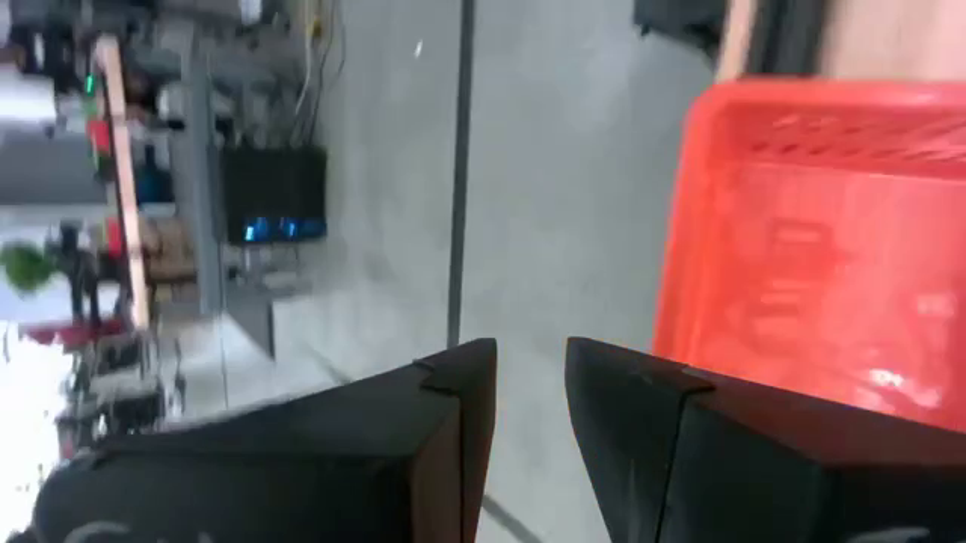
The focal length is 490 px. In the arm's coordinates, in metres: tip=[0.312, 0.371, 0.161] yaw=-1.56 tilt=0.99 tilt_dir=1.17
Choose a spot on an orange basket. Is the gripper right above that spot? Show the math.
Orange basket: at (812, 308)
Where the gripper would land: (816, 319)
Error right in the image ~ -0.001 m
Error up in the image ~ 0.004 m
Image right, in the arm's axes = (cos(yaw), sin(yaw)) = (cos(-1.56), sin(-1.56)) = (0.011, -1.000)
Image up, in the arm's axes = (-sin(yaw), cos(yaw)) = (1.000, 0.011)
Move = error right * image right + error up * image up = -0.001 * (0.011, -1.000) + 0.004 * (1.000, 0.011) = (0.004, 0.001) m
Target = tip + move = (0.312, 0.371) + (0.004, 0.001) = (0.316, 0.372) m
Length of the move = sqrt(0.004**2 + 0.001**2) = 0.004 m
Lined up (within 0.02 m)? 0.004 < 0.02, so yes
